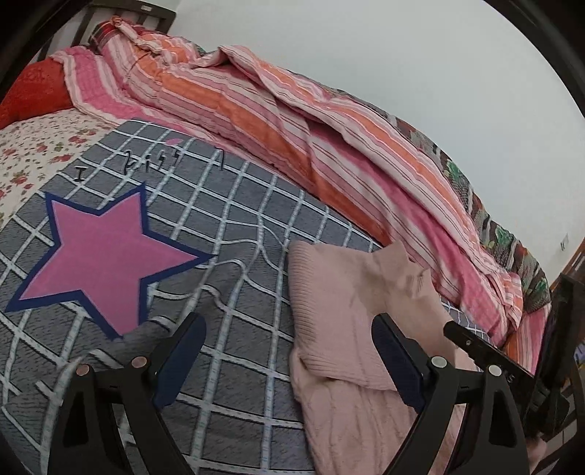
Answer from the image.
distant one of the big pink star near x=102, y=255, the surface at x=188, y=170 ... surface at x=188, y=170
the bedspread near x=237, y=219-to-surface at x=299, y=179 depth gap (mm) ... 103
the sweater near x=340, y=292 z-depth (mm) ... 236
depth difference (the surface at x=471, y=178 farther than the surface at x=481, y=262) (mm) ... 85
